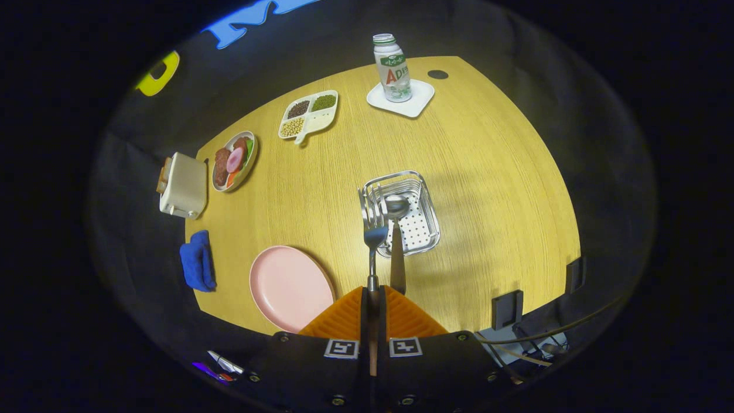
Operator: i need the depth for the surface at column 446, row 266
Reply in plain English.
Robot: Somewhere near 26.5 cm.
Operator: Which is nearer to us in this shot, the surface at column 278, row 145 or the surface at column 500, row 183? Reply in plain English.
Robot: The surface at column 500, row 183 is closest.
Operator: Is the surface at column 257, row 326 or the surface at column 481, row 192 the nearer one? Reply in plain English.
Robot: Should be the surface at column 481, row 192.
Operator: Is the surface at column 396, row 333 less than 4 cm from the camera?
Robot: no
